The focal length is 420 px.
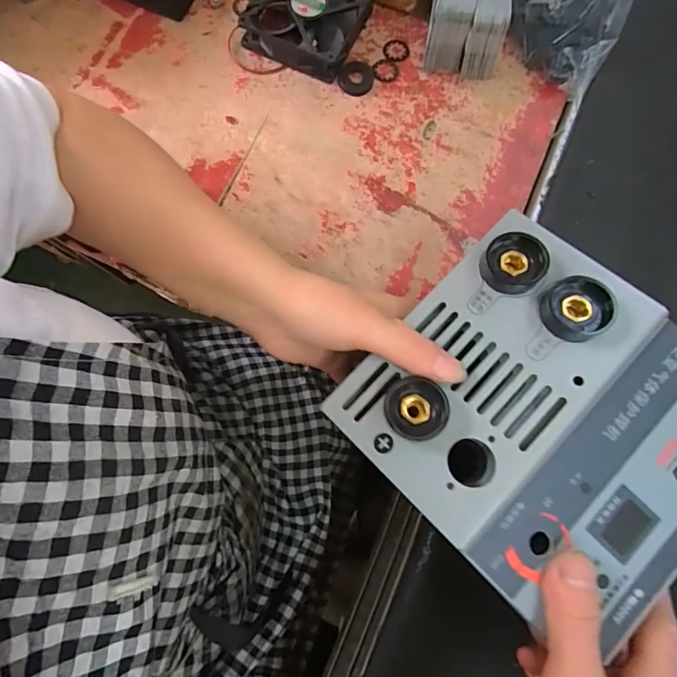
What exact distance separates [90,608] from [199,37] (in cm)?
42.9

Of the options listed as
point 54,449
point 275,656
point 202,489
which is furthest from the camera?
point 275,656

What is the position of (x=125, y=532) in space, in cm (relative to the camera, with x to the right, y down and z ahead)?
(-10.0, 8.9, 19.7)

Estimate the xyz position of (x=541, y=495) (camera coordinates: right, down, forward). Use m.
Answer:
(0.093, 0.072, 0.211)

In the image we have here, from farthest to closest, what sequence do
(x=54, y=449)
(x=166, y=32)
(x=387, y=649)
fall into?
(x=166, y=32) > (x=387, y=649) > (x=54, y=449)

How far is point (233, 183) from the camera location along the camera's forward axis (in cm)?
33.9

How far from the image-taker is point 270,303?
224 mm

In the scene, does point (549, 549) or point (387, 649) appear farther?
point (387, 649)

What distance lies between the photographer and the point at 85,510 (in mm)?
177

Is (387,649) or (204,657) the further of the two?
(204,657)

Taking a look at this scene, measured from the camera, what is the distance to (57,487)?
16.6 centimetres

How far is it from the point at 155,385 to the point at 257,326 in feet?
0.210

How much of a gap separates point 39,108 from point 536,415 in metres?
0.297

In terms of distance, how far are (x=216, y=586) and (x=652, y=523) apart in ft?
0.974

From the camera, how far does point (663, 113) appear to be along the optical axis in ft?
1.213

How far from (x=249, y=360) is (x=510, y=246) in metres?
0.293

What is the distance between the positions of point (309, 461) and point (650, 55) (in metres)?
0.479

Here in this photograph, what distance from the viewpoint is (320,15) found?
0.337 meters

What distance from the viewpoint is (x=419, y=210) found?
0.350 metres

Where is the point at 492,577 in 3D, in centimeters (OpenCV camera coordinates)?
(6.8, 10.7, 20.6)

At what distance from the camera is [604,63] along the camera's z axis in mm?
359

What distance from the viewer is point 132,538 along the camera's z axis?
0.201 metres

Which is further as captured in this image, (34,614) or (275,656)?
(275,656)
